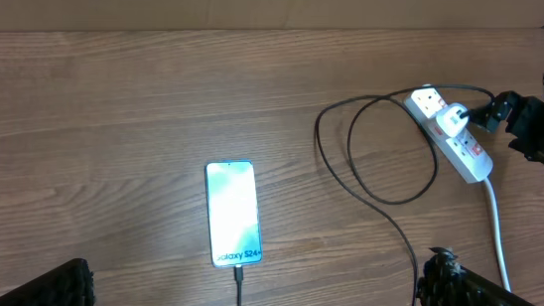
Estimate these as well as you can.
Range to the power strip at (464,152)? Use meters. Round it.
0.60 m

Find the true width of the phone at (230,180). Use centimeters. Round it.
8 cm

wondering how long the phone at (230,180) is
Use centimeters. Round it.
16 cm

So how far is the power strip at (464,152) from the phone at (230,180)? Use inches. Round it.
17 in

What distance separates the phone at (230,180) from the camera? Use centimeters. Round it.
51 cm

